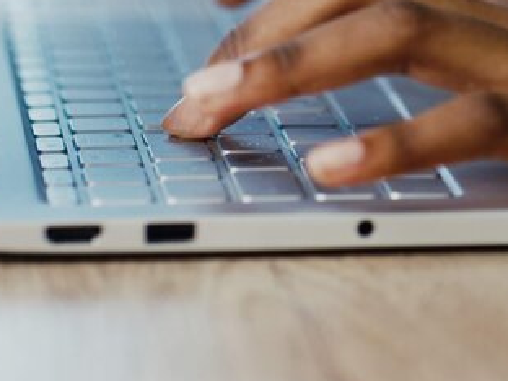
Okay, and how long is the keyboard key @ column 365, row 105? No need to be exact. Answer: 19mm
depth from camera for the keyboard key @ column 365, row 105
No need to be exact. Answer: 730mm
